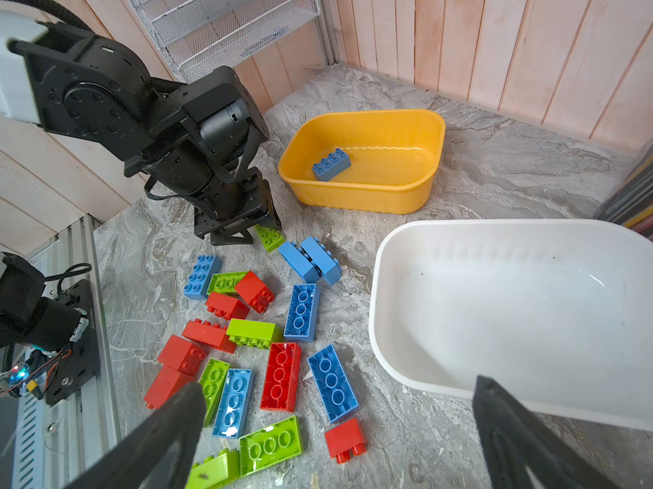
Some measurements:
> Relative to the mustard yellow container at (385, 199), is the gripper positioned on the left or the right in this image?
Left
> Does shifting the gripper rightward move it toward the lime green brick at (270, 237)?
Nope
